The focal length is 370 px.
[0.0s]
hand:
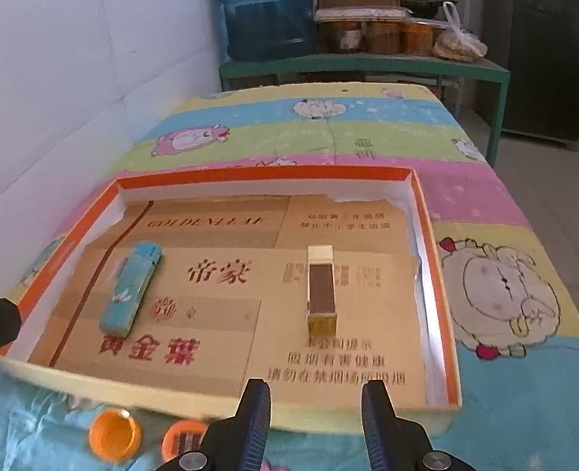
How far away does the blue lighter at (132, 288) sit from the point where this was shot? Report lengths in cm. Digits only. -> 25.0
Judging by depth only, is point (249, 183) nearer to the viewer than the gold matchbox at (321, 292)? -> no
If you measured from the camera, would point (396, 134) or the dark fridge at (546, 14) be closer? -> point (396, 134)
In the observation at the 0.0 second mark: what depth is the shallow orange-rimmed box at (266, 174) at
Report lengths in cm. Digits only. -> 34.3
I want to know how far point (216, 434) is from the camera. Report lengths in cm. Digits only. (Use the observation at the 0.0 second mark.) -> 8.5
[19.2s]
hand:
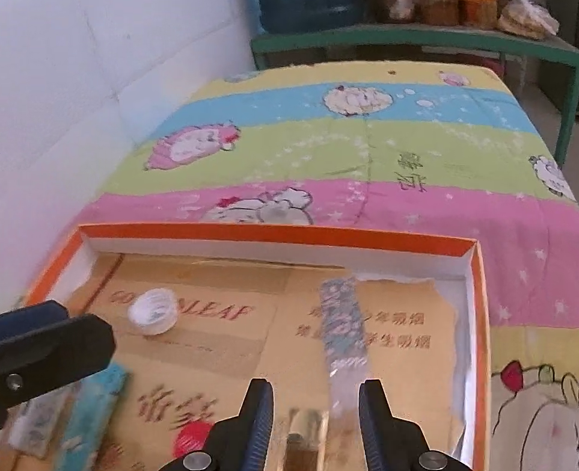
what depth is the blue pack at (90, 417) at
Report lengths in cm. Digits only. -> 16.6
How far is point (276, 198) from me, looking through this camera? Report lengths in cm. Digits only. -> 30.3
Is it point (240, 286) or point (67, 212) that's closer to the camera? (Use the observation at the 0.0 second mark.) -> point (240, 286)
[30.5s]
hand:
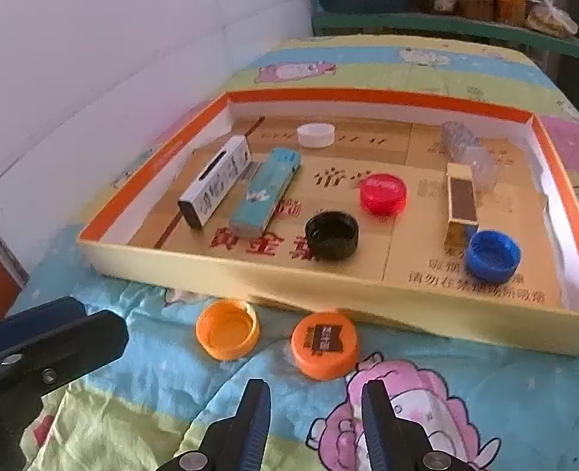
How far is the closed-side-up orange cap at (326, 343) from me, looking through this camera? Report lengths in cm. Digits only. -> 15.5
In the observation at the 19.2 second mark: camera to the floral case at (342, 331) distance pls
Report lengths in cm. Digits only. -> 17.2
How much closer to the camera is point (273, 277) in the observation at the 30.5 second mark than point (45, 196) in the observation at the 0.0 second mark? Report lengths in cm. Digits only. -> 19.9
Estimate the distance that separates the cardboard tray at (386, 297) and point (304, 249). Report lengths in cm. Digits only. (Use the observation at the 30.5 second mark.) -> 7.3
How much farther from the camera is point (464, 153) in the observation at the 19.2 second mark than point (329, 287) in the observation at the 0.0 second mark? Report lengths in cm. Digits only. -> 9.3
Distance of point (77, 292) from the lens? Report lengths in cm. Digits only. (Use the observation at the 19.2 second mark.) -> 26.5
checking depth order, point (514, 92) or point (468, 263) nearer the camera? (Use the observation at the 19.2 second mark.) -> point (468, 263)
